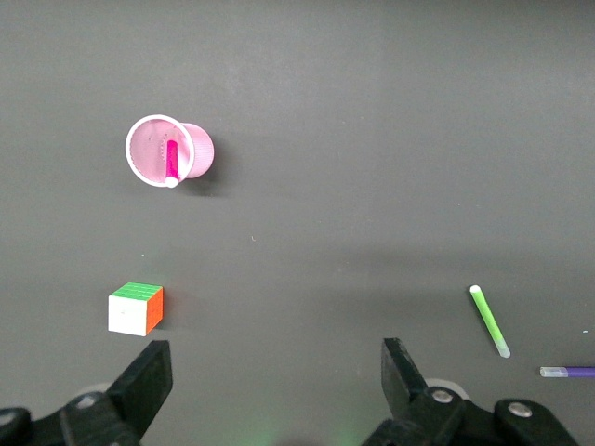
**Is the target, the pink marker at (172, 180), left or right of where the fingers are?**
left

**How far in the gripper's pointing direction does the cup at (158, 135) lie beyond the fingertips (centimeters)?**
around 36.0 centimeters

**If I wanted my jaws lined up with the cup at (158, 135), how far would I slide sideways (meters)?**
0.191 meters to the left

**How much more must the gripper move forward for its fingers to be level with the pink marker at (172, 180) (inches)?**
around 11.8 inches

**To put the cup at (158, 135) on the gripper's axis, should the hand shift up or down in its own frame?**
up

